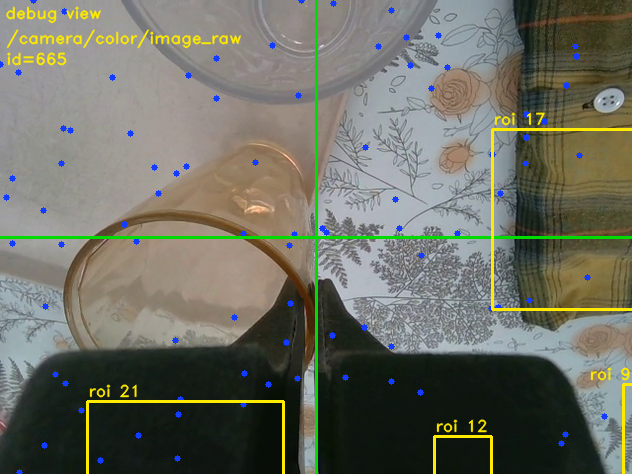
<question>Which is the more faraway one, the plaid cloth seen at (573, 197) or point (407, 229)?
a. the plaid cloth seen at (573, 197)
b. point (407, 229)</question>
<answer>b</answer>
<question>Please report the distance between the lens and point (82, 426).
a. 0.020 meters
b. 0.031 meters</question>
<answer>b</answer>
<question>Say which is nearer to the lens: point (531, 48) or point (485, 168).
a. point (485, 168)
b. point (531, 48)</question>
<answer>b</answer>
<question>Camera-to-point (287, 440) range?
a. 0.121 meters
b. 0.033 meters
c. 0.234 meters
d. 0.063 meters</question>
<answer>d</answer>
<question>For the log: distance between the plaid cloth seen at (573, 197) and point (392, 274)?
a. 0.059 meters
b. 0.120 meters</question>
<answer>b</answer>
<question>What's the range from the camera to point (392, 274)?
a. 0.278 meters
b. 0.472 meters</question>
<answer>a</answer>
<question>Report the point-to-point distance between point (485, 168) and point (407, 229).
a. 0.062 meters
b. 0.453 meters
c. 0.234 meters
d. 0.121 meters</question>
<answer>a</answer>
